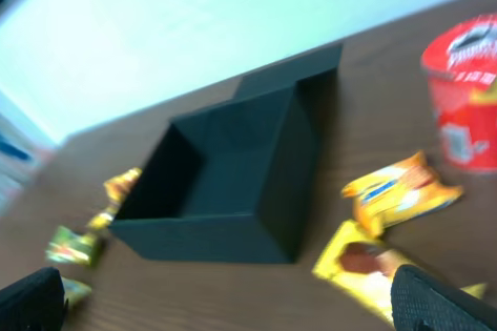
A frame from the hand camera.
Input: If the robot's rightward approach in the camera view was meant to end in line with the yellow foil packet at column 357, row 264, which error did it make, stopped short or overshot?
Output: stopped short
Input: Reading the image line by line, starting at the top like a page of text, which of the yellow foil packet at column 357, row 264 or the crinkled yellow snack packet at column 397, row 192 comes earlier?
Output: the crinkled yellow snack packet
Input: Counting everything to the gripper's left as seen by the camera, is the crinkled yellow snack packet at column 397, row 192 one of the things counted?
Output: no
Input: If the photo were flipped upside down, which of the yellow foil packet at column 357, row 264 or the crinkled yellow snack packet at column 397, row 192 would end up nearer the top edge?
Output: the yellow foil packet
